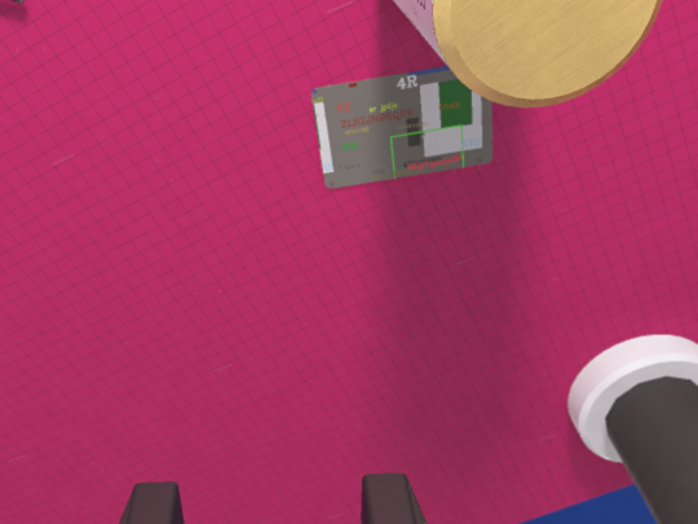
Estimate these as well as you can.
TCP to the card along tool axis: 226 mm
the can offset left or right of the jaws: Right 72 mm
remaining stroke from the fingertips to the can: 104 mm
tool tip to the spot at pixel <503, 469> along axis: 231 mm
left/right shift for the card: Right 65 mm
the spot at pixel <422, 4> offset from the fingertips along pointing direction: 123 mm
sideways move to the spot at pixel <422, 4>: Right 47 mm
